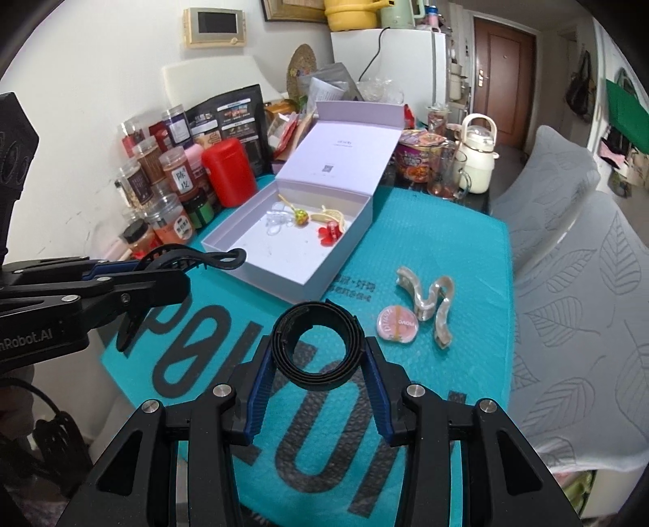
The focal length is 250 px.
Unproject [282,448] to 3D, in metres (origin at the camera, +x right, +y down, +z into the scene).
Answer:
(-0.041, 0.193, 0.230)

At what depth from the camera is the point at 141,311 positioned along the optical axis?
104 mm

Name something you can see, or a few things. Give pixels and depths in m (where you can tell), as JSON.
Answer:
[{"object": "black coiled strap ring", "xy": [319, 349]}, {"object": "pink round tin", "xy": [398, 326], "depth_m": 0.305}]

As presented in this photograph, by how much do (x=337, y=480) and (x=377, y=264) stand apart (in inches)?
12.28

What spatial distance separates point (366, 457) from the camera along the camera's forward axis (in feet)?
0.701

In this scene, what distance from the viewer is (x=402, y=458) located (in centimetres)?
20.6

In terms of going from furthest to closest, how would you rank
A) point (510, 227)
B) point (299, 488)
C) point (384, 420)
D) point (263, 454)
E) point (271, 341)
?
point (510, 227) > point (263, 454) > point (299, 488) > point (271, 341) > point (384, 420)

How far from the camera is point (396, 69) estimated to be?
2.447 ft

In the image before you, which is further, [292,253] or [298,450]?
[292,253]

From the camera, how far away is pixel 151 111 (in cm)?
42.9

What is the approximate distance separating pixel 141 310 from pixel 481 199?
2.154ft

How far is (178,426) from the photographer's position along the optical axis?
2.36 inches

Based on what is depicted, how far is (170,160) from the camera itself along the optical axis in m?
0.413

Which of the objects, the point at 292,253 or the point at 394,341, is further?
the point at 292,253

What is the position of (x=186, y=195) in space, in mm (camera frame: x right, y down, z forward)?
(-294, -180, 477)

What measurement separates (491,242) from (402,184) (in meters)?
0.272

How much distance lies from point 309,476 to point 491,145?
673 mm

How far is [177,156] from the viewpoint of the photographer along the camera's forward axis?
417 millimetres
